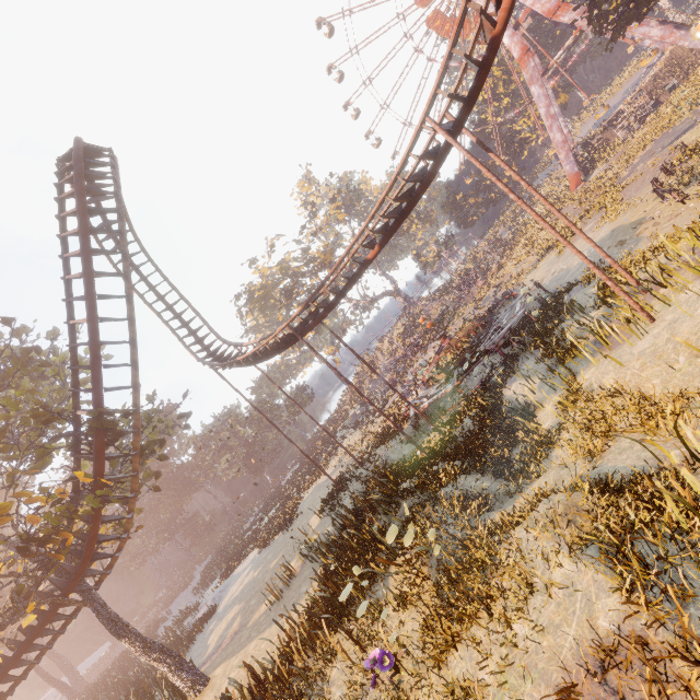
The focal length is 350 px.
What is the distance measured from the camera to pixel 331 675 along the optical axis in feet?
29.6

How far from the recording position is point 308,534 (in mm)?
21828

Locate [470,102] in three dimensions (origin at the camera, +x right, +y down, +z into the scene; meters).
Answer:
(3.78, -7.74, 10.94)

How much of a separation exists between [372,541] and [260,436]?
52.5m

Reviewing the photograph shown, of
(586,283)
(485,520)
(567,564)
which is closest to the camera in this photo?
(567,564)

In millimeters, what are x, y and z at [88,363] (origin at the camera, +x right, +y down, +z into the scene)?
(-13589, 709, 18156)

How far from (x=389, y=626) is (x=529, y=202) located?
7054 cm

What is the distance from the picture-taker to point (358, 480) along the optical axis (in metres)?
21.5

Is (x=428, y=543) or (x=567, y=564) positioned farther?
(x=428, y=543)

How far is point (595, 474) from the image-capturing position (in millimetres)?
8156

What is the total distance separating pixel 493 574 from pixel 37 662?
21.1 m

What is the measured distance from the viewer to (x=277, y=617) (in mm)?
15484

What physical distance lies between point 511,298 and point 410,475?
19.7 meters

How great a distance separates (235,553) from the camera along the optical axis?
1522 inches

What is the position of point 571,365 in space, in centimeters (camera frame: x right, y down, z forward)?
(834, 60, 1318)

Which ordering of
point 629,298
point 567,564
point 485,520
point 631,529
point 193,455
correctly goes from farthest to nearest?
point 193,455 > point 629,298 > point 485,520 > point 567,564 > point 631,529

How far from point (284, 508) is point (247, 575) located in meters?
9.48

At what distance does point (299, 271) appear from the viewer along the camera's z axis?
160ft

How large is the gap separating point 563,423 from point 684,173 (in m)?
17.0

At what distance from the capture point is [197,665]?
1903 centimetres

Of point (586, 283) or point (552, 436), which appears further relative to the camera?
point (586, 283)

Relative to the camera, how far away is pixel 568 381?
41.0ft

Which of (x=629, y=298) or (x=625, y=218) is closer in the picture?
(x=629, y=298)
